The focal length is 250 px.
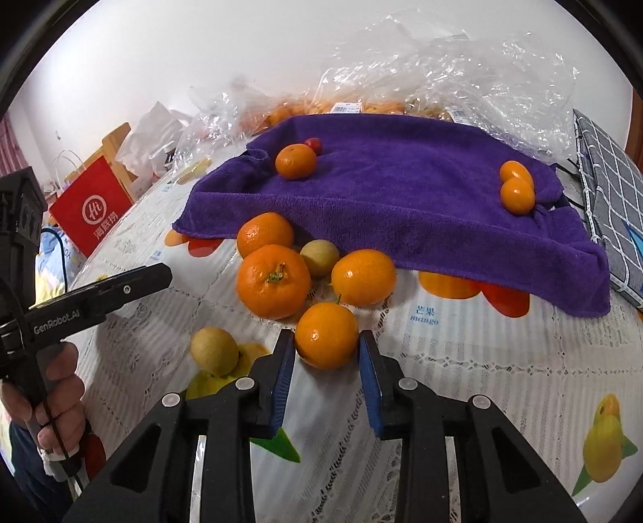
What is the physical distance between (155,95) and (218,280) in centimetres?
77.7

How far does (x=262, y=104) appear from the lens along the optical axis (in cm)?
35.0

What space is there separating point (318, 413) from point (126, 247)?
0.298 metres

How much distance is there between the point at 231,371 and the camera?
0.410ft

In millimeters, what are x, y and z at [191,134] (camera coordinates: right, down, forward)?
(-225, -232, 321)

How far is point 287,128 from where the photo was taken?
0.950ft

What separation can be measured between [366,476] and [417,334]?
0.264 ft

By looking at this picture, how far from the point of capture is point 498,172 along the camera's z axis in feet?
0.680

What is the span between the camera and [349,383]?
0.118 meters

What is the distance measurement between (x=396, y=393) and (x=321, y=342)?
44 mm

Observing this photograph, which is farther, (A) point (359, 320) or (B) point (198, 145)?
(B) point (198, 145)

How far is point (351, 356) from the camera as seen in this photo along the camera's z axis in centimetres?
11.2

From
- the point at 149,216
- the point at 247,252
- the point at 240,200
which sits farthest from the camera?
the point at 149,216

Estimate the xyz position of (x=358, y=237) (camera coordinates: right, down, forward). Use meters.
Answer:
(0.021, -0.023, 0.155)

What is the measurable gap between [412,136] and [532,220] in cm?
17.8

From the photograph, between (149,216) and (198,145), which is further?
(198,145)

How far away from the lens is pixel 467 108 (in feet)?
0.760

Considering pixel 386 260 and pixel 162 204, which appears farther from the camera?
pixel 162 204

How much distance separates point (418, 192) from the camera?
19.9 centimetres

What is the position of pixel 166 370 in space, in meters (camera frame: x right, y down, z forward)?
(-0.105, 0.064, 0.130)

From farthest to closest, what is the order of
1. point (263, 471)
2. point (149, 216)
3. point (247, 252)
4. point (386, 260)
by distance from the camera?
1. point (149, 216)
2. point (247, 252)
3. point (386, 260)
4. point (263, 471)

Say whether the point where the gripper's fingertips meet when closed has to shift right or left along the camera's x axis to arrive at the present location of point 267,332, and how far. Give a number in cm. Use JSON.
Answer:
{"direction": "left", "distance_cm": 3.6}

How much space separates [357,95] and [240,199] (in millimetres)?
304

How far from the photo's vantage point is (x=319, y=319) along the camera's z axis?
0.110 metres

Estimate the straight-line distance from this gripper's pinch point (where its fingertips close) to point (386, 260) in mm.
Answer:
54

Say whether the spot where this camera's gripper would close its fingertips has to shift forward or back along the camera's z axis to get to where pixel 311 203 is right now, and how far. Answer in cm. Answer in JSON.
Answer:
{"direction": "forward", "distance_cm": 2.5}

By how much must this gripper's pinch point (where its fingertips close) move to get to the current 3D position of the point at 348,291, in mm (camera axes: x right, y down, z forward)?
(11, -27, 2)
